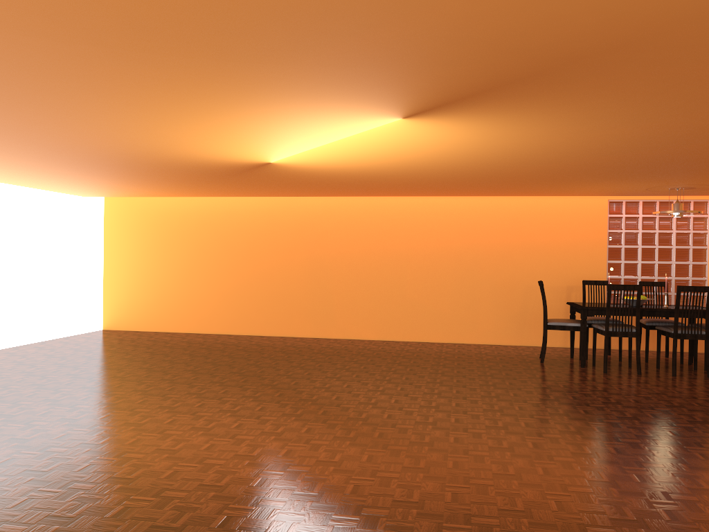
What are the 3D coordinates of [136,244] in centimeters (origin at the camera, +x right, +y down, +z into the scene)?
(-286, -29, 805)

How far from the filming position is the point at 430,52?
2.15 metres

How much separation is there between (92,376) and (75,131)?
2226 millimetres

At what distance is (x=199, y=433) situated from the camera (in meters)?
3.42

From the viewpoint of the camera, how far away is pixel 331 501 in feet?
8.21

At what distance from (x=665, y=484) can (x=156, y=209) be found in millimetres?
6803

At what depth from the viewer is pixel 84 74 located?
8.12ft

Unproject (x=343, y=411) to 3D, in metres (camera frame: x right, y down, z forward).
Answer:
(-0.07, 0.94, 3.99)

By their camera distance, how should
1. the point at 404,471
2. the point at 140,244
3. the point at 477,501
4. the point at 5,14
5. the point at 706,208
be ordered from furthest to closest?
the point at 140,244 > the point at 706,208 > the point at 404,471 > the point at 477,501 > the point at 5,14

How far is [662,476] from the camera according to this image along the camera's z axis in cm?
285

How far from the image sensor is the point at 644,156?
13.6ft

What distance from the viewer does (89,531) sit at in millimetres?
2192

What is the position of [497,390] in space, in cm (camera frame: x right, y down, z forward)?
(110, 95, 471)

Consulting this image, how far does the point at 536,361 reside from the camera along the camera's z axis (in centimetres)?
612

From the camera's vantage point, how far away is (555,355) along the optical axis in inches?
258

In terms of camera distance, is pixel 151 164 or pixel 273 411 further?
pixel 151 164

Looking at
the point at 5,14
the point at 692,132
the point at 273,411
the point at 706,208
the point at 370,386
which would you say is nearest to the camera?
the point at 5,14

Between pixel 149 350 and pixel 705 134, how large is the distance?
5311 millimetres

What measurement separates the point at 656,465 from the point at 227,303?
576 cm

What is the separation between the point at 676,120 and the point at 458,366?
10.5 feet

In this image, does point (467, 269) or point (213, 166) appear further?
point (467, 269)

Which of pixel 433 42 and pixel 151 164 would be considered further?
pixel 151 164

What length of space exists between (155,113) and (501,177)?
125 inches
